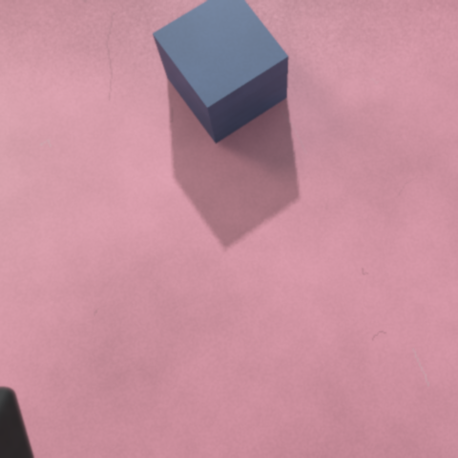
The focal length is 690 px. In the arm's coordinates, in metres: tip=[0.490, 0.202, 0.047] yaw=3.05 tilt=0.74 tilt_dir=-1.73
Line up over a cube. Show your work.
Cube: at (223, 65)
Spot straight below the gripper: (265, 420)
Gap right in the picture ≈ -0.011 m
Gap up in the picture ≈ 0.101 m
Picture right, in the arm's axes = (cos(yaw), sin(yaw)) = (cos(3.05), sin(3.05)) = (-0.996, 0.091)
Picture up, in the arm's axes = (-sin(yaw), cos(yaw)) = (-0.091, -0.996)
Move = gap right · picture right + gap up · picture up = -0.011 · (-0.996, 0.091) + 0.101 · (-0.091, -0.996) = (0.002, -0.102) m
New position = tip + move = (0.490, 0.202) + (0.002, -0.102) = (0.492, 0.100) m
Length of the move = √(0.002² + (-0.102)²) = 0.102 m
Already lined up (within 0.02 m)? 0.102 ≥ 0.02, so no
